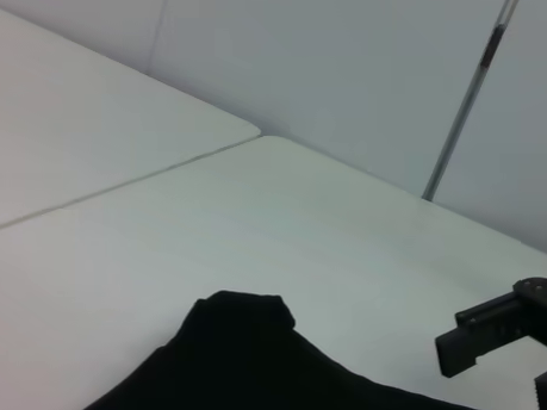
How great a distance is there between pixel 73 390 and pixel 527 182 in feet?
1.829

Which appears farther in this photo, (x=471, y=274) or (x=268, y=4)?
(x=268, y=4)

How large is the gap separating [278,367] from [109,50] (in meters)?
0.629

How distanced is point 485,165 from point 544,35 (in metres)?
0.144

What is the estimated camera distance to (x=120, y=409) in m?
0.354

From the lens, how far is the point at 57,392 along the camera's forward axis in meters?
0.357

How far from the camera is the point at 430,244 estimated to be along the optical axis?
69.1 cm

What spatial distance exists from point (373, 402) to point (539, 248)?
0.441m

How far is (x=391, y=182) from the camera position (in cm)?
82.4

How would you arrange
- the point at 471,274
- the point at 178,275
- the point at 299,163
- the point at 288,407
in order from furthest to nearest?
the point at 299,163 > the point at 471,274 > the point at 178,275 > the point at 288,407

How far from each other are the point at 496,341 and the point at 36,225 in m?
0.304

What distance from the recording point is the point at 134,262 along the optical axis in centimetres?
49.0

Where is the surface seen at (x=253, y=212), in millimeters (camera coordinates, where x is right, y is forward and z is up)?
(-18, 629, -7)

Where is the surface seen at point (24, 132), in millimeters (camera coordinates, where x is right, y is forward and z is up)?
(-213, 627, 62)

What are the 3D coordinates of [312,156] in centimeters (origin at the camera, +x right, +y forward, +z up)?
(4.5, 82.9, 5.5)

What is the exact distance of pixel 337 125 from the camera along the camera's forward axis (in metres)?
0.833

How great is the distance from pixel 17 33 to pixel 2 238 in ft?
1.612

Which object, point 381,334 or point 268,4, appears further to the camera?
point 268,4

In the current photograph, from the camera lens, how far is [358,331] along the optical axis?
50.0 centimetres

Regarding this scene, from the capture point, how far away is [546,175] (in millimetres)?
757

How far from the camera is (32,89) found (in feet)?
2.387

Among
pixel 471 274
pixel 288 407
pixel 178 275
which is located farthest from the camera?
pixel 471 274
